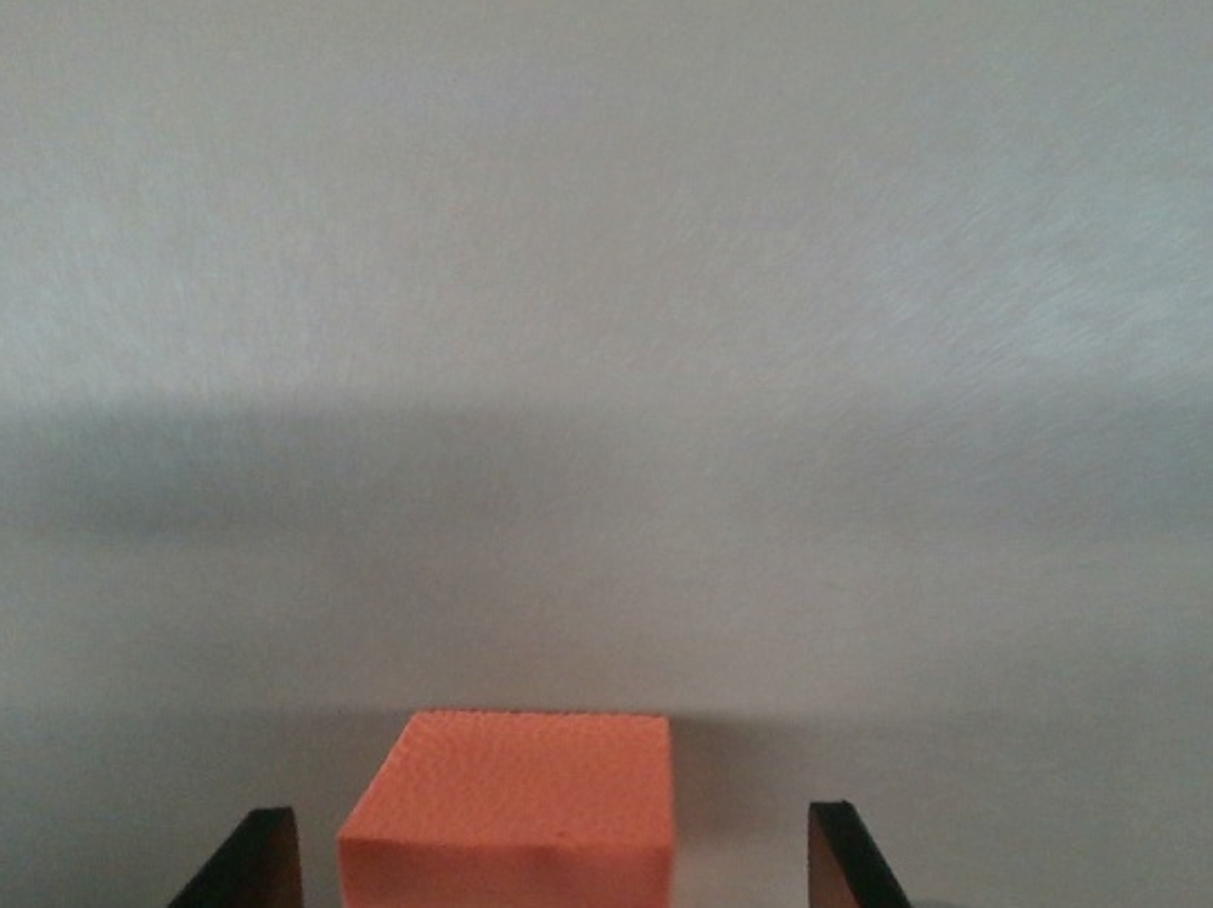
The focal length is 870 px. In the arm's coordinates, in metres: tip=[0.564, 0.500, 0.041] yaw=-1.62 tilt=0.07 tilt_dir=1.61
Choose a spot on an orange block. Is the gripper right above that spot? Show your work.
Orange block: pixel (509, 839)
Where the gripper would land: (555, 817)
Offset right in the picture ≈ -0.003 m
Offset up in the picture ≈ 0.010 m (as if seen from straight overhead; perspective puts the point's pixel below the landing spot)
Picture right, in the arm's axes = (cos(yaw), sin(yaw)) = (cos(-1.62), sin(-1.62)) = (-0.049, -0.999)
Picture up, in the arm's axes = (-sin(yaw), cos(yaw)) = (0.999, -0.049)
Move = offset right × picture right + offset up × picture up = -0.003 × (-0.049, -0.999) + 0.010 × (0.999, -0.049) = (0.010, 0.003) m
New position = tip + move = (0.564, 0.500) + (0.010, 0.003) = (0.574, 0.503) m
Length of the move = √(0.010² + 0.003²) = 0.010 m
Lined up (within 0.02 m)? 0.010 < 0.02, so yes
